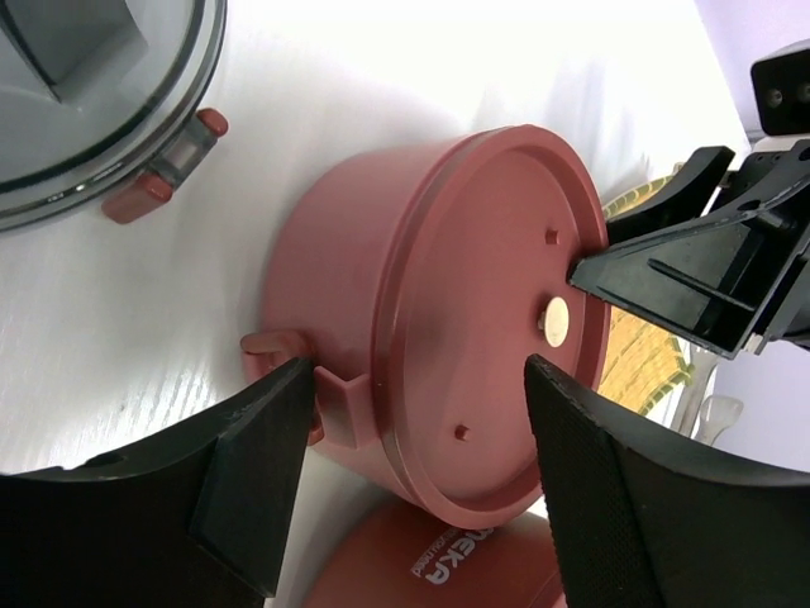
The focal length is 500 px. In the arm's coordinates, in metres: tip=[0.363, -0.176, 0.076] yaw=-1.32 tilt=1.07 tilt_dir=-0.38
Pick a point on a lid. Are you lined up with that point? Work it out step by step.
Lid: pixel (479, 297)
Spot straight below the gripper: (411, 367)
Error right in the picture ≈ 0.033 m
Error up in the picture ≈ 0.019 m
Picture right, in the arm's axes = (cos(yaw), sin(yaw)) = (cos(-1.32), sin(-1.32)) = (0.248, -0.969)
Picture up, in the arm's axes = (-sin(yaw), cos(yaw)) = (0.969, 0.248)
Move = error right × picture right + error up × picture up = 0.033 × (0.248, -0.969) + 0.019 × (0.969, 0.248) = (0.027, -0.027) m
Goal = tip + move = (0.363, -0.176) + (0.027, -0.027) = (0.390, -0.203) m
Length of the move = √(0.027² + (-0.027)²) = 0.038 m
Lined up (within 0.02 m)? 0.038 ≥ 0.02, so no
